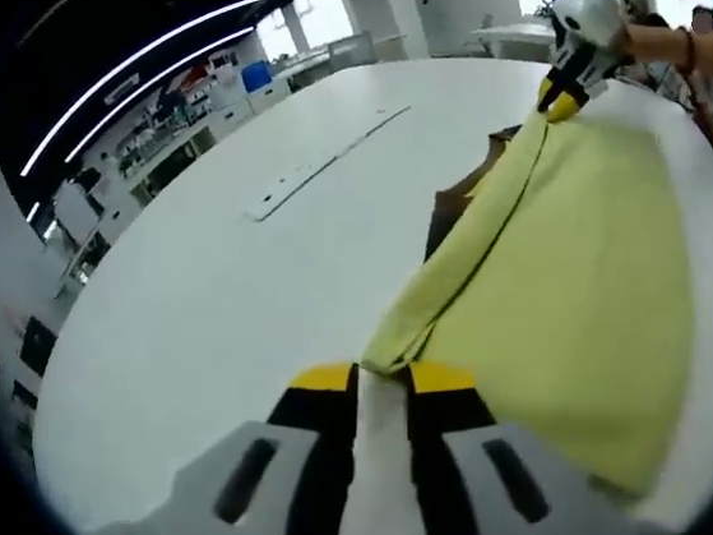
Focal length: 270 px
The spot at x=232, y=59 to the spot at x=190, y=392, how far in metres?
5.475 metres.

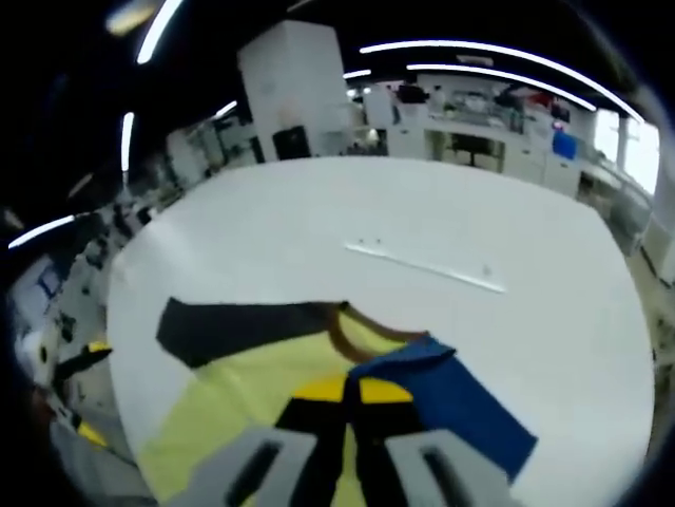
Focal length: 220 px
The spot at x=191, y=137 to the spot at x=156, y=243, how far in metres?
4.664 metres.

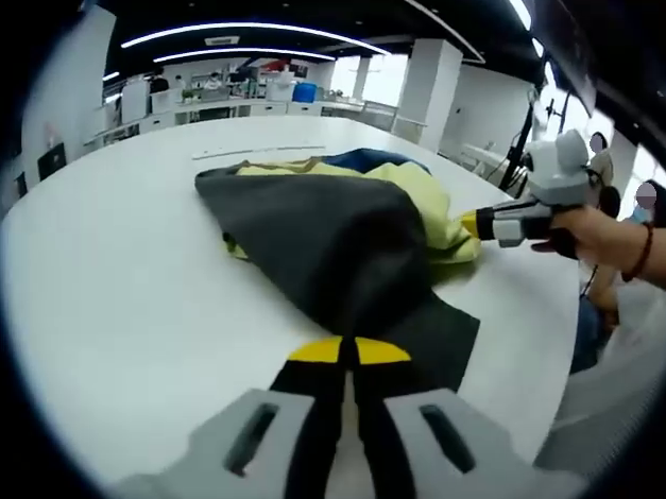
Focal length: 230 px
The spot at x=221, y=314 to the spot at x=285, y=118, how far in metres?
0.926 metres.

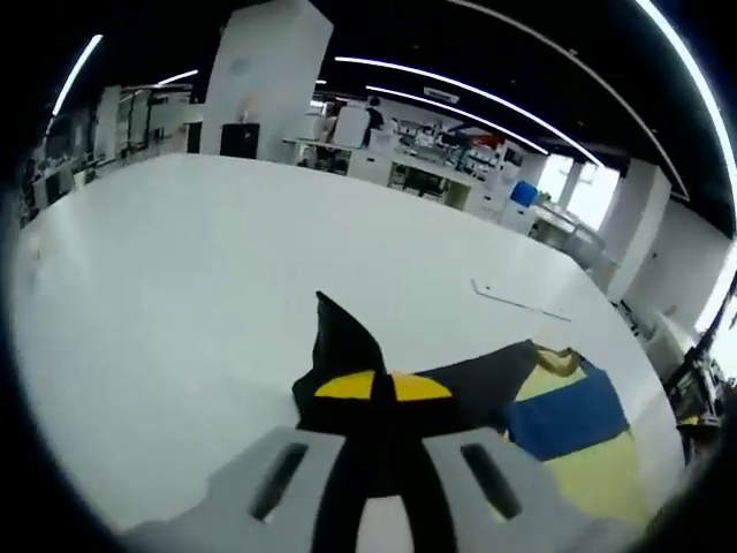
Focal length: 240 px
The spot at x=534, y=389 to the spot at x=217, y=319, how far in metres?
0.422 metres.

